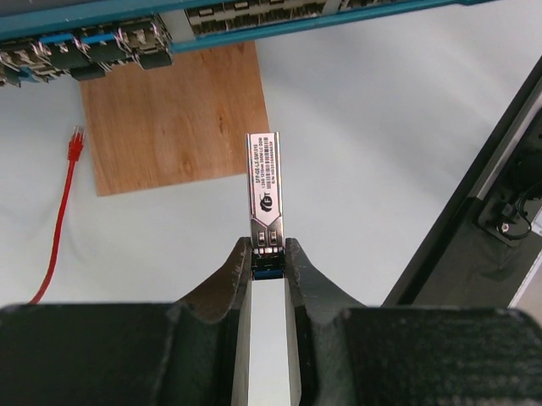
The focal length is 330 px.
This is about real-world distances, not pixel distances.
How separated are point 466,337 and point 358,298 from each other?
16.80 inches

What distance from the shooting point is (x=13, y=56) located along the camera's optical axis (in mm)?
122

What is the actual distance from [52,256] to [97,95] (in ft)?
0.669

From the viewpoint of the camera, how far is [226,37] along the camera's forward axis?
0.486 feet

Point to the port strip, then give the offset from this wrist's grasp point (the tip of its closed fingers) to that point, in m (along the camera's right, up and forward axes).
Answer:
(128, 38), offset (-0.052, 0.080, -0.028)

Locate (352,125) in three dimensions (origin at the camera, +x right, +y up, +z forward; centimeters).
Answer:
(10.3, 10.5, 43.2)

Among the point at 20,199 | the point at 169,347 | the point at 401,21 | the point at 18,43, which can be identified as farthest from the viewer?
the point at 401,21

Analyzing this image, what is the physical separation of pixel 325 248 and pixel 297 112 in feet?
0.586

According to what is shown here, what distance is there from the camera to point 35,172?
397 mm

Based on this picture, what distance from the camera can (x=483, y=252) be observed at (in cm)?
44.5

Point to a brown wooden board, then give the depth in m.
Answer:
(174, 118), 0.402 m

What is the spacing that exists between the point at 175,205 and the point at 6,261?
0.698 feet

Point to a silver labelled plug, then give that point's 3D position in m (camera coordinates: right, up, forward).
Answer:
(264, 187), at (-0.004, 0.007, 0.131)

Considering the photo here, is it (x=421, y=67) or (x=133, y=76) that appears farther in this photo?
(x=421, y=67)

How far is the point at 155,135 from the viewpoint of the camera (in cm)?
40.1

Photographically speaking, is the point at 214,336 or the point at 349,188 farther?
the point at 349,188

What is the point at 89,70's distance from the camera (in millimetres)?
134

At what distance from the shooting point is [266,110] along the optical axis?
42.1 centimetres

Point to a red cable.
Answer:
(63, 212)

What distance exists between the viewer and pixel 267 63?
1.380ft

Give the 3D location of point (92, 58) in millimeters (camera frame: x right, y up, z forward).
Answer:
(-69, 56, 124)

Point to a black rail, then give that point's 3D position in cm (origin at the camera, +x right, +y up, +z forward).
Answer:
(474, 212), at (27.1, -1.0, 44.3)
